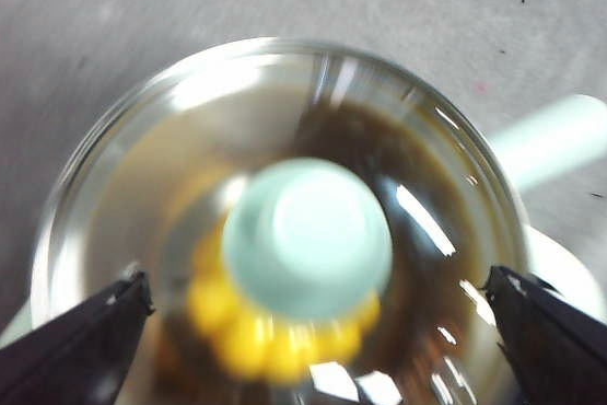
The distance from the gripper fingertips to the lid at [280, 232] is what (mm)?
About 17 mm.
how far do the fingers have to go forward to get to the pumpkin at [258, 331]
In mm, please.
About 23 mm.
what's the in-plane offset to the pumpkin at [258, 331] from the tool tip's line
In mm, please.
20 mm to the left, 33 mm down.
